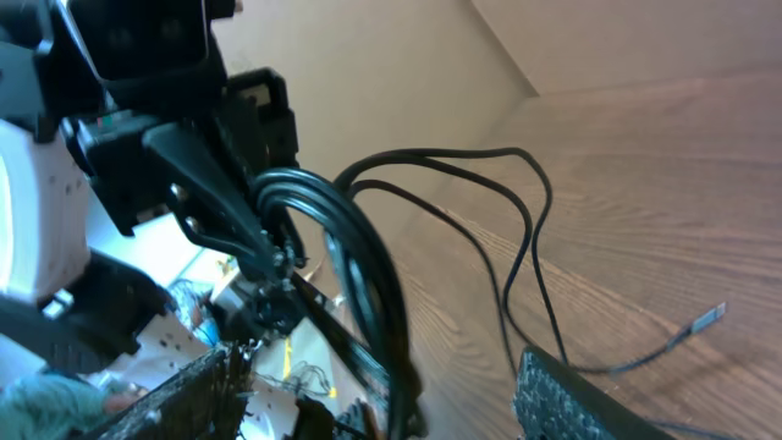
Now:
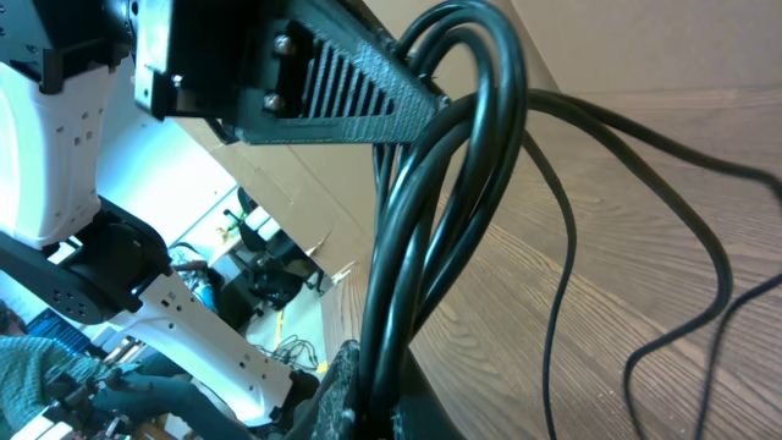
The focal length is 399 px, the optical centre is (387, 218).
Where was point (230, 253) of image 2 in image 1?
[231, 285]
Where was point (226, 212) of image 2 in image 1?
hidden
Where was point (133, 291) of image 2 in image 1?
[132, 333]
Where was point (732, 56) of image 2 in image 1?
[694, 46]
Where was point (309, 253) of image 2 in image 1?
[308, 278]
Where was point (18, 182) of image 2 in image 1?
[7, 241]
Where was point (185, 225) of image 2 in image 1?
[183, 262]
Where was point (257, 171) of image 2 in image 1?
hidden
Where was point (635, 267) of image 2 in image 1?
[626, 259]
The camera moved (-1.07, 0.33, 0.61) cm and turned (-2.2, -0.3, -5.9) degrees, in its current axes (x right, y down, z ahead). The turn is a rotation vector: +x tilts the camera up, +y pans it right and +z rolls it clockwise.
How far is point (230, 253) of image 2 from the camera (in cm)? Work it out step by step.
Match in image 1: (231, 285)
Lens distortion: small
With the camera's turn undone = (231, 285) rotated by (2.2, 0.3, 5.9) degrees = (229, 253)
Shift in x = 229 - 230 = -1 px, too small to triangulate
Depth ≈ 363.2 cm
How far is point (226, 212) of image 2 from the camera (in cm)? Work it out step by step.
Match in image 1: hidden, so can't triangulate
Depth ≈ 374.3 cm
